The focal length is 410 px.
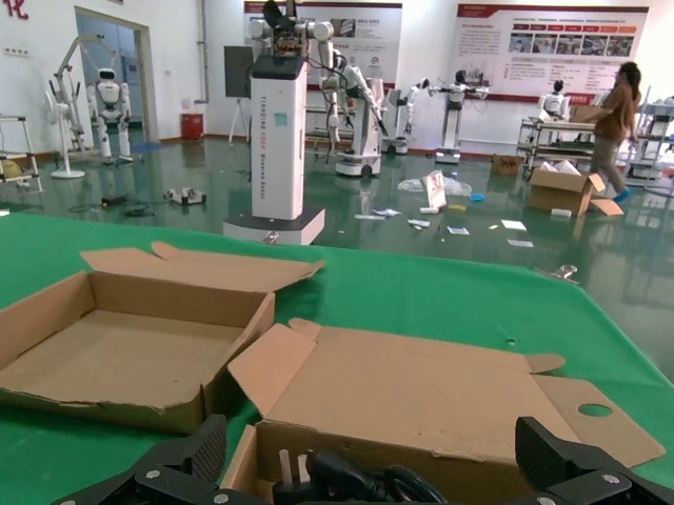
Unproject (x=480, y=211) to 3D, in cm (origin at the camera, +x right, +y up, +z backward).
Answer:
(148.3, 45.0, -432.0)

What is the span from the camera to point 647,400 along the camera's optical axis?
423 millimetres

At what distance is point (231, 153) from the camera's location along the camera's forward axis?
6.37 m

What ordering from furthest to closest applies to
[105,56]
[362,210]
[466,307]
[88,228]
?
[105,56]
[362,210]
[88,228]
[466,307]

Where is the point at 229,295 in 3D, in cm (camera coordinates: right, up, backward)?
(-13.2, -4.8, -49.4)

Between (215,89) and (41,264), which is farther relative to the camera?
(215,89)

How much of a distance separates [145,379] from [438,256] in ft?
9.14

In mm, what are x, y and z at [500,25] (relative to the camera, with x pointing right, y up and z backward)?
(2413, 3429, -6105)

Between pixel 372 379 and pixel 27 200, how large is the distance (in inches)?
177.14

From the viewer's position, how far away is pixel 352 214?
395.2 cm

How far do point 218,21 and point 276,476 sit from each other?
7502 mm

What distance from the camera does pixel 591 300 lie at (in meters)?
0.65

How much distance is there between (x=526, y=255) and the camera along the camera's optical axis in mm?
3163

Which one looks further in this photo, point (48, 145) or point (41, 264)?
point (48, 145)

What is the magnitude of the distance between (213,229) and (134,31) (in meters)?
4.30

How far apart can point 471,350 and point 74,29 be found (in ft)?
20.67

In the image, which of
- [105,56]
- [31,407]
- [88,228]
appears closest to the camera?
[31,407]

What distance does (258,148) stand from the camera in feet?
8.28

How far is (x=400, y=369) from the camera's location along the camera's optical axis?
0.41m

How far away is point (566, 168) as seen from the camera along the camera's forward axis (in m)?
4.47

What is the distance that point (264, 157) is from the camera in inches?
99.88

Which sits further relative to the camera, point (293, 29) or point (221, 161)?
point (221, 161)

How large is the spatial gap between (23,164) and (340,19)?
4.84 m
